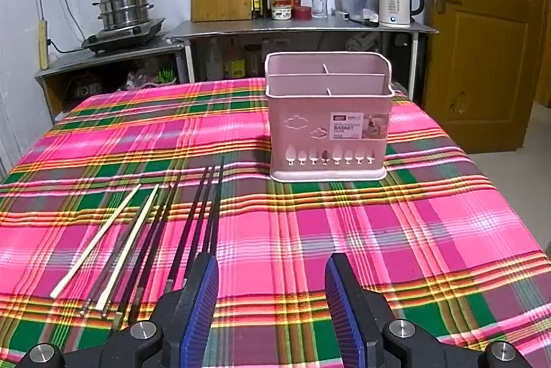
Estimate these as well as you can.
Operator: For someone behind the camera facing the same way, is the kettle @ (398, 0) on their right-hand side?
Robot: Yes.
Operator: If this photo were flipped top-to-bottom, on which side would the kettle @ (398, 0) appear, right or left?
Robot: Right.
